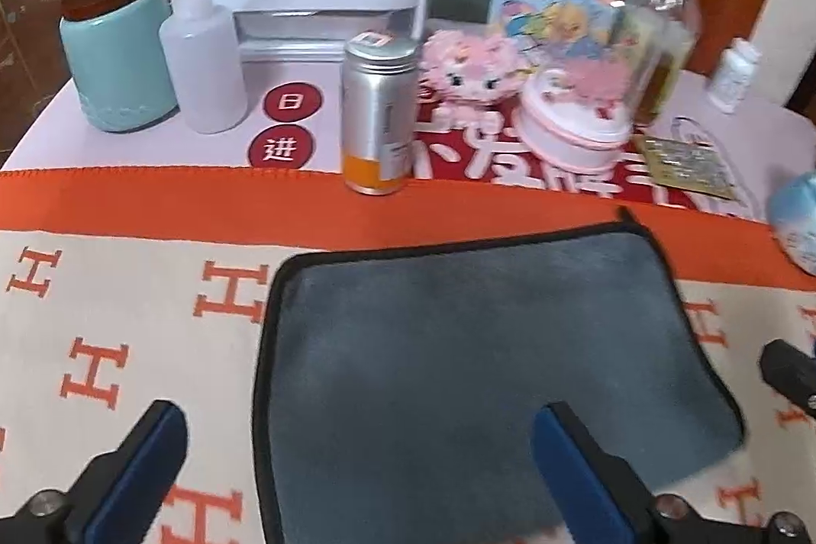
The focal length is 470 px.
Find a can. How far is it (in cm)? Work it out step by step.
Position in the image: (378, 117)
Opposite edges: (341, 111), (415, 117)
Size in pixels = sqrt((415 - 341)^2 + (117 - 111)^2) = 74 px
True size ≈ 4.9 cm
Distance = focal length * true size / size in pixels = 470 * 4.9 / 74 = 31.1 cm
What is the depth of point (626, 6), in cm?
33.1
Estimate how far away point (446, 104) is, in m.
0.390
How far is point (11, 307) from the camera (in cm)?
29.1
